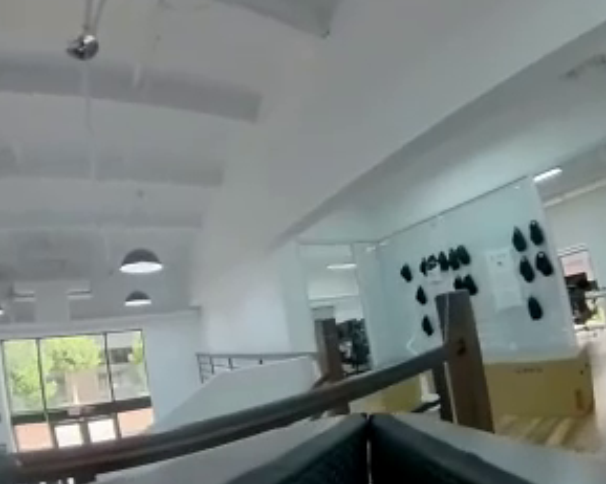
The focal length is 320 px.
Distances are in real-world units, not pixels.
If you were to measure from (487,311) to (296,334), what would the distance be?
2199 millimetres

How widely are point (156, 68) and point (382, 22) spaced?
2142 millimetres

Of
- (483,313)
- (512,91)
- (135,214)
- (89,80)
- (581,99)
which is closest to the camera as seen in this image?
(512,91)

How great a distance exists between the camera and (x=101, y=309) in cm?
594.9

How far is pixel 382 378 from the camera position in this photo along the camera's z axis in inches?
44.15

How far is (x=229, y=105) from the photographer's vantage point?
3.439 m

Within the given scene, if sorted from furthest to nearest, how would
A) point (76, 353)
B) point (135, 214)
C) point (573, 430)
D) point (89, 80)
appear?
point (76, 353) > point (135, 214) > point (89, 80) > point (573, 430)

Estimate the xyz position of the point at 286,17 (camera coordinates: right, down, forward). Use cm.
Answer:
(-18.5, -174.5, 223.2)

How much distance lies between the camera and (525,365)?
2272mm

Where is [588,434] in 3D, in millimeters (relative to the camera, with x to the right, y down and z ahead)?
(2019, 1417, 1485)

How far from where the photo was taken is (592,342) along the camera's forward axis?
12.174 ft

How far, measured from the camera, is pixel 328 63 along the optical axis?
2380mm

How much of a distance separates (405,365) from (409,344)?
311.9 cm

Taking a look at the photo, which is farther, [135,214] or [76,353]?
[76,353]

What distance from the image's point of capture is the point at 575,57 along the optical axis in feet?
3.130

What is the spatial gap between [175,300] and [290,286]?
4.020 metres

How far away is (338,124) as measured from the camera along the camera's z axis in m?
2.255

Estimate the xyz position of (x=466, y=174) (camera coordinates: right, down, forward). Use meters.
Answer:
(1.887, -0.818, 3.357)

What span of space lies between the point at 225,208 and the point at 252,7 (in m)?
2.800

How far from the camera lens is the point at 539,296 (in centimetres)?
256.5

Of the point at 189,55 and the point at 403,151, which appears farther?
the point at 189,55

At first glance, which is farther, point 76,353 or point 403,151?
point 76,353

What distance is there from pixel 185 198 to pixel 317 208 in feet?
10.906
